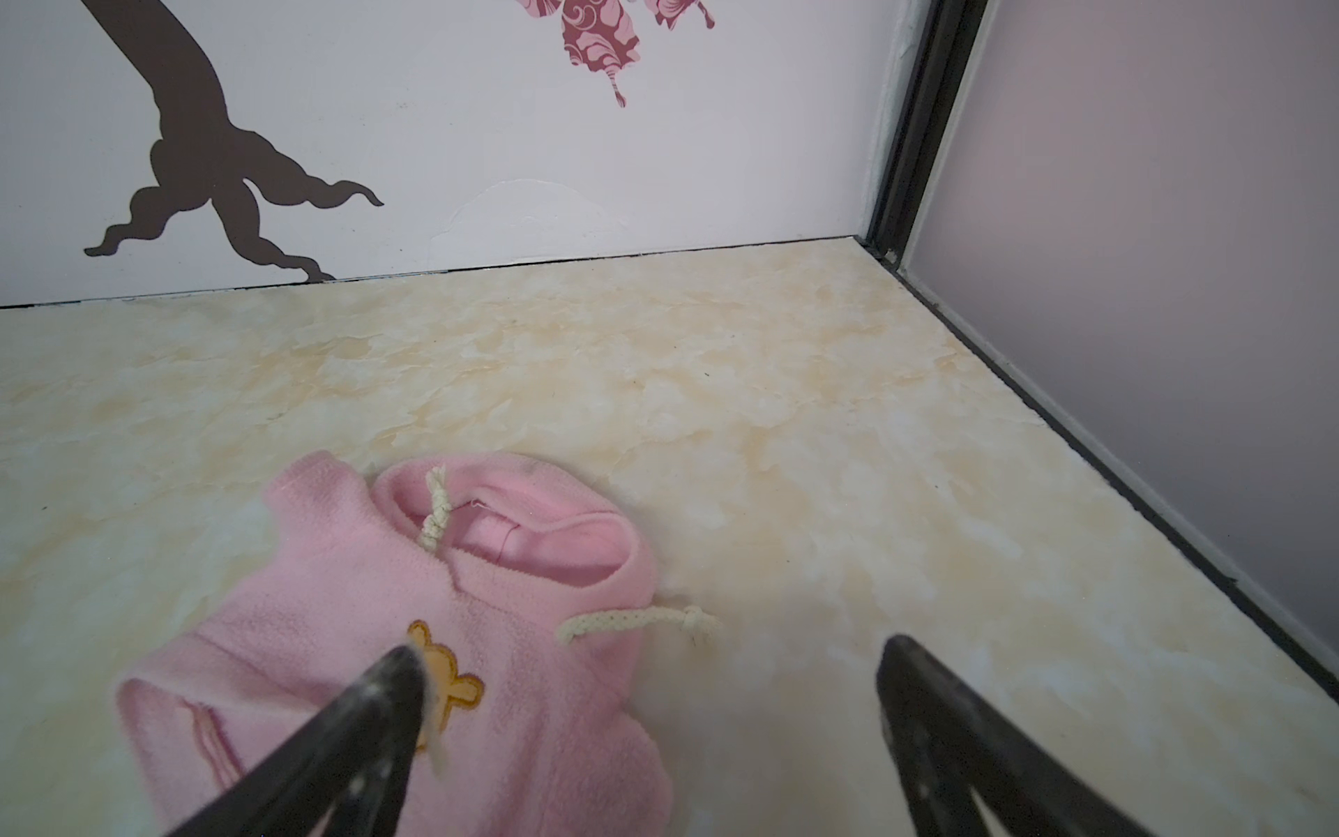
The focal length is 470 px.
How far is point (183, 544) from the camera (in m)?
0.23
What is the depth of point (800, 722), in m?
0.17
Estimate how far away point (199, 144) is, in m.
0.39
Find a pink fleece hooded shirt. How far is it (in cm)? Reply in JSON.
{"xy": [541, 556], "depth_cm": 21.4}
